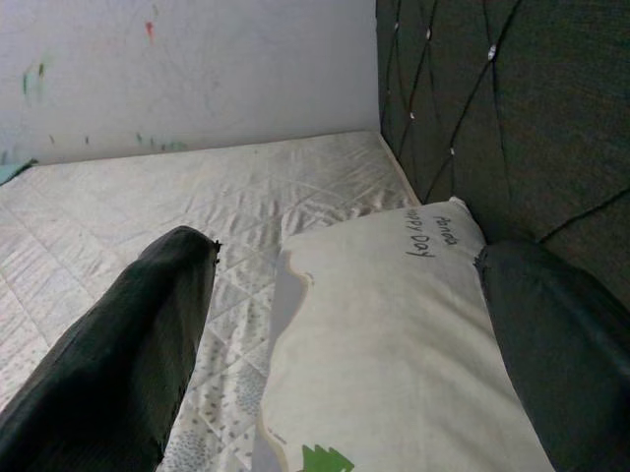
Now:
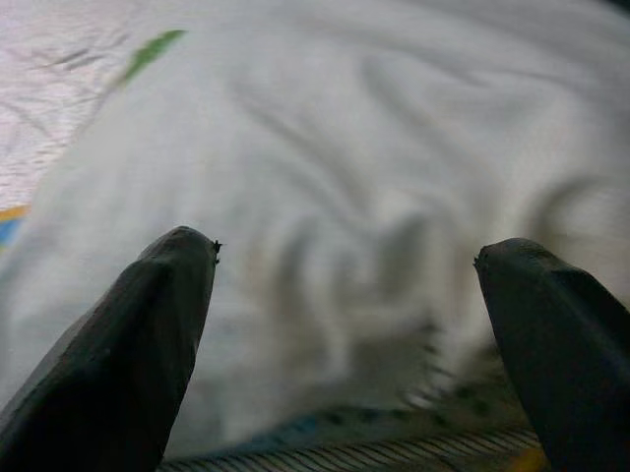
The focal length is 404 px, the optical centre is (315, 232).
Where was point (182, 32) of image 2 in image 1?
[351, 468]
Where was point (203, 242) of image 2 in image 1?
on the gripper
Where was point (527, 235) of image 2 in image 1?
out of view
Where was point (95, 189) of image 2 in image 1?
out of view
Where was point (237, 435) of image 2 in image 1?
out of view
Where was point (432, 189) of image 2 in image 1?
out of view
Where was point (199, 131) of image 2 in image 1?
out of view
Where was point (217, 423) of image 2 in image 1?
out of view
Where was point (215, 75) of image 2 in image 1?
out of view
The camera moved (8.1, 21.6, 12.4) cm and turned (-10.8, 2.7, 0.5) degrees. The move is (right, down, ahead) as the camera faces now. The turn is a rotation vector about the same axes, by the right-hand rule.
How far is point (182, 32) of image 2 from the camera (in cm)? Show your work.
Same point in image 1: (351, 468)
Lens distortion: small
Corrected for the turn = (351, 468) rotated by (10.8, -2.7, -0.5) degrees = (331, 374)
Disparity in y = 374 − 32 = 342 px
Pixels from centre = 374 − 232 = 142 px
Depth = (focal length × move down − pixels from centre × move ahead) ÷ disparity = (404 × 21.6 − 142 × 12.4) ÷ 342 = (8726.4 − 1760.8) ÷ 342 = 6965.6 ÷ 342 = 20.4 cm
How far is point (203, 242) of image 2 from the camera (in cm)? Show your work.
Same point in image 1: it moves with the camera, so can't triangulate
Depth ≈ 9.6 cm
